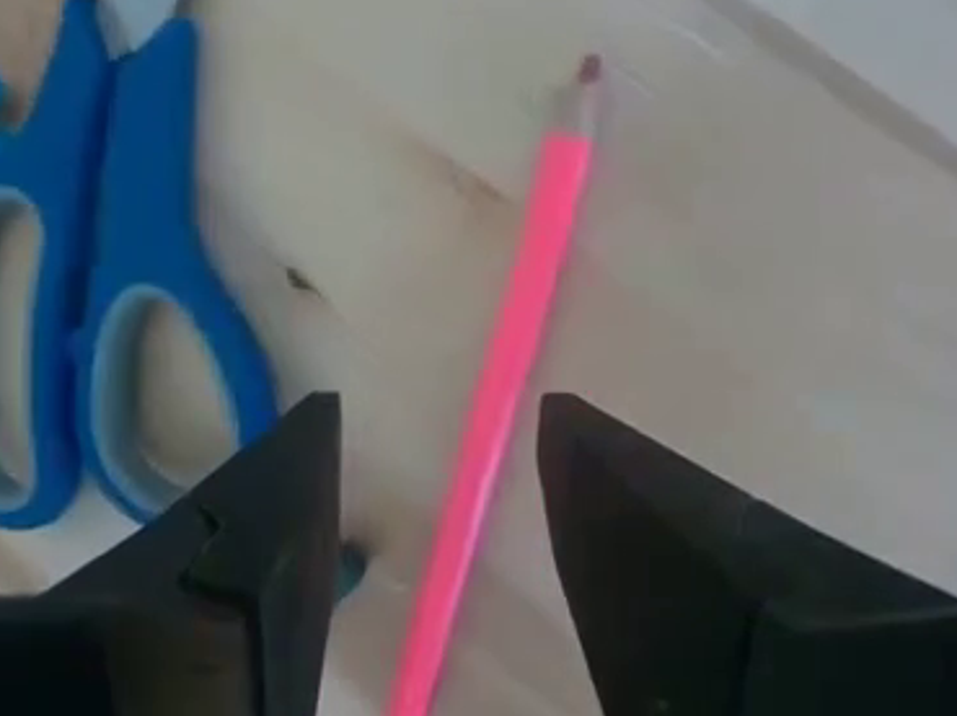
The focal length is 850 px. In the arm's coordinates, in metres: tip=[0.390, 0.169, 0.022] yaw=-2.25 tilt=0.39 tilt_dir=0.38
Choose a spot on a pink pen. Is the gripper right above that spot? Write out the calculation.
Pink pen: at (570, 143)
Spot straight below the gripper: (491, 368)
Gap right in the picture ≈ 0.011 m
Gap up in the picture ≈ 0.036 m
Picture right, in the arm's axes = (cos(yaw), sin(yaw)) = (cos(-2.25), sin(-2.25)) = (-0.628, -0.778)
Picture up, in the arm's axes = (-sin(yaw), cos(yaw)) = (0.778, -0.628)
Move = gap right × picture right + gap up × picture up = 0.011 × (-0.628, -0.778) + 0.036 × (0.778, -0.628) = (0.021, -0.031) m
Goal = tip + move = (0.390, 0.169) + (0.021, -0.031) = (0.411, 0.138) m
Distance to move = √(0.021² + (-0.031)²) = 0.037 m
Lined up (within 0.02 m)? 0.037 ≥ 0.02, so no
